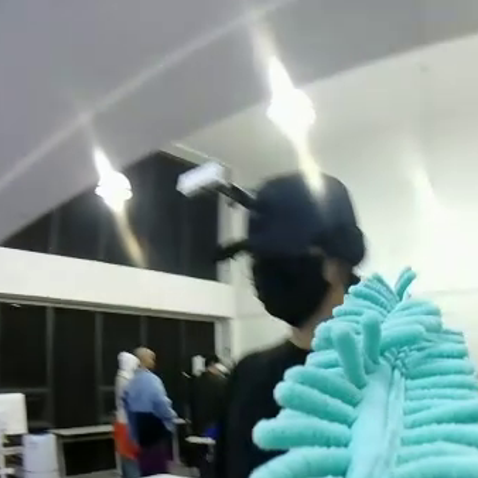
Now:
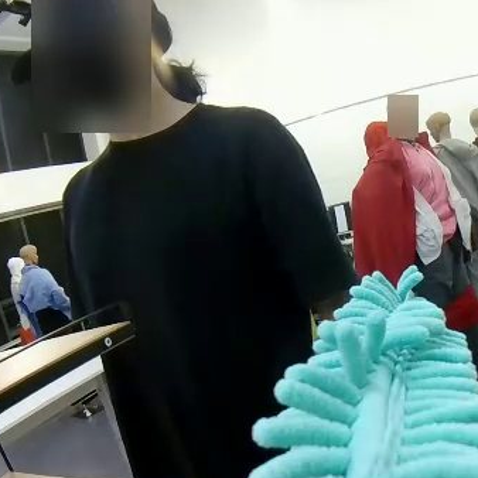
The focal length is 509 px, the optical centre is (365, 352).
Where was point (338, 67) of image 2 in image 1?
[472, 250]
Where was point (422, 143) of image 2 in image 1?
out of view
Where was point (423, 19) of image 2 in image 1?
out of view
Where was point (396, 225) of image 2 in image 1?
out of view
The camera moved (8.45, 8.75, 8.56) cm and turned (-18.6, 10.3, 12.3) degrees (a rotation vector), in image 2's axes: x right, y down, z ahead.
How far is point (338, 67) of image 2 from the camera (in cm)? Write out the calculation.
Match in image 1: (472, 250)
Lens distortion: too large to triangulate
Depth by eye ≈ 505.2 cm
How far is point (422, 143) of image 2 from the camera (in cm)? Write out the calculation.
Match in image 1: out of view, so can't triangulate
Depth by eye ≈ 235.6 cm
